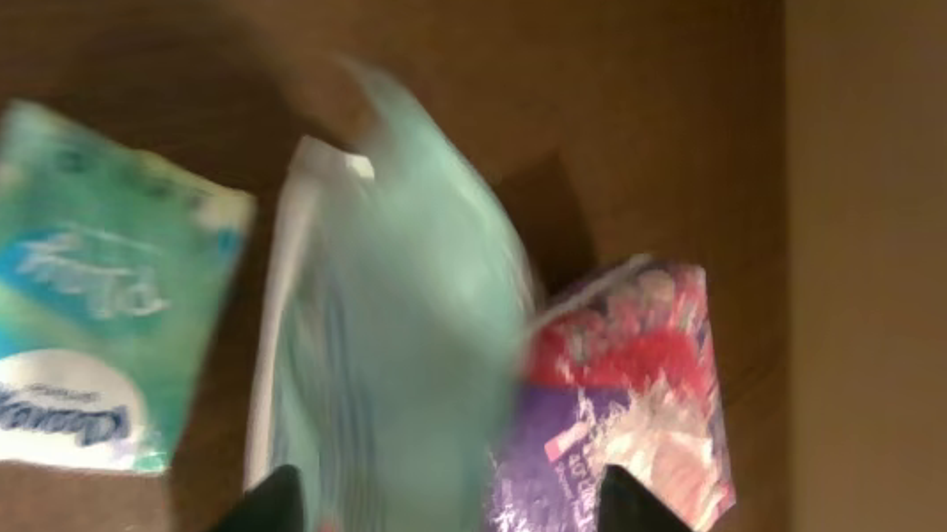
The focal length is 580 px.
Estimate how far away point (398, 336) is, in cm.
17.3
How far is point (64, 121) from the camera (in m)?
0.146
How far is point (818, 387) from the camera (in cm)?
38.8
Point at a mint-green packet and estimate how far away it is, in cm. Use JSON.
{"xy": [52, 380], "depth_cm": 12.8}
